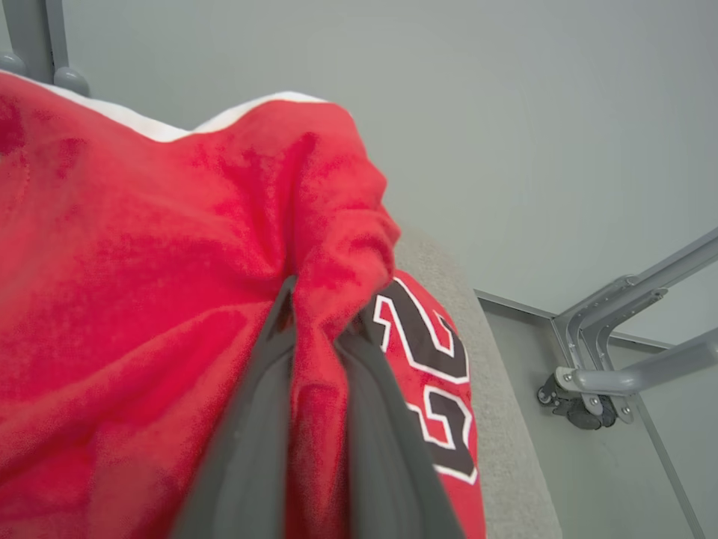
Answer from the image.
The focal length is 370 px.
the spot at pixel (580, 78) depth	470 mm
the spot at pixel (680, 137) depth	550 mm
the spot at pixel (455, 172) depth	573 mm
